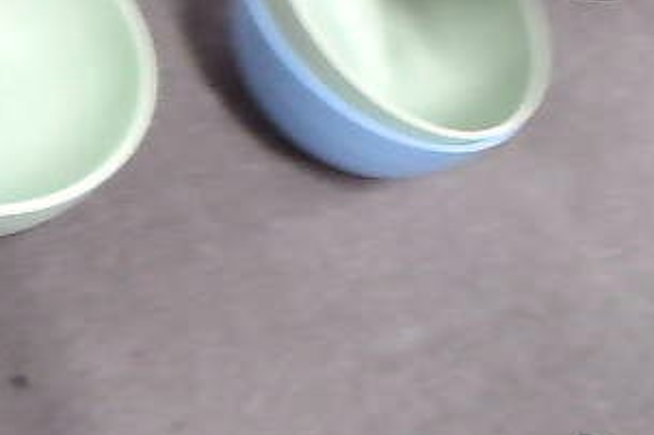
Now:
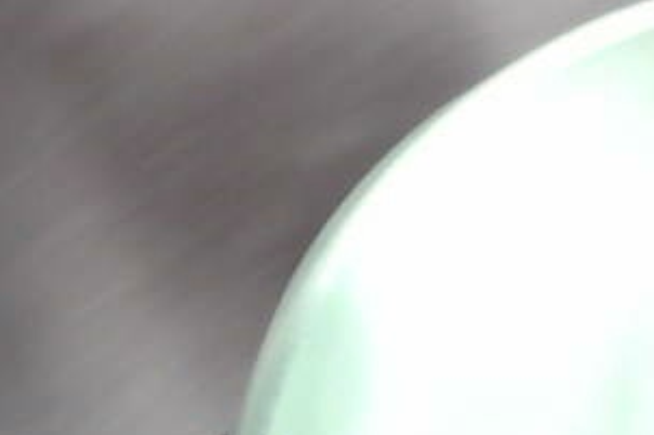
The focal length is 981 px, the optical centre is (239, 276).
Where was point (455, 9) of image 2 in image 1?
out of view
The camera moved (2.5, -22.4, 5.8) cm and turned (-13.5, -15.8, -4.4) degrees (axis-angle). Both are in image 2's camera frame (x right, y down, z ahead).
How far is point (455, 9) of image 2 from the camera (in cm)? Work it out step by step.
Match in image 1: out of view, so can't triangulate
Estimated depth ≈ 35.4 cm
